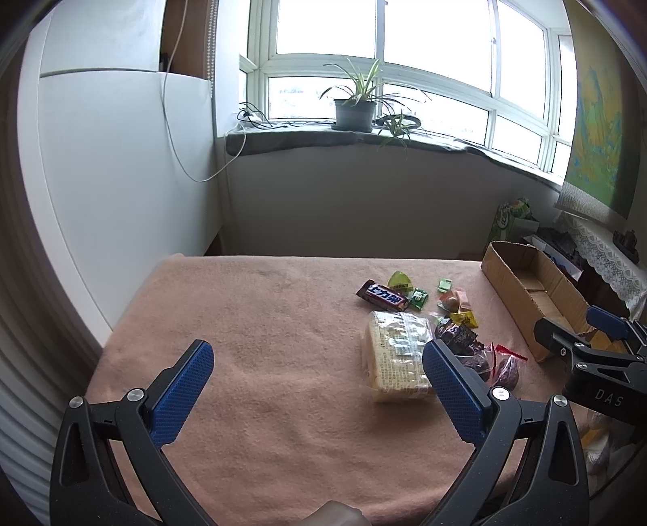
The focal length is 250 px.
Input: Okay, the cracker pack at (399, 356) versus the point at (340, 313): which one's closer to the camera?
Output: The nearer one is the cracker pack at (399, 356).
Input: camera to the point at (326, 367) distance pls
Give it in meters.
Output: Depth: 0.271 m.
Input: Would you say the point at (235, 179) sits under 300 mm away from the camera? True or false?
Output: false
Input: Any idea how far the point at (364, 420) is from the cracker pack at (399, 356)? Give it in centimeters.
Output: It comes to 7.6 cm.
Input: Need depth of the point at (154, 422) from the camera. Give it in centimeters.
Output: Its depth is about 5.5 cm.
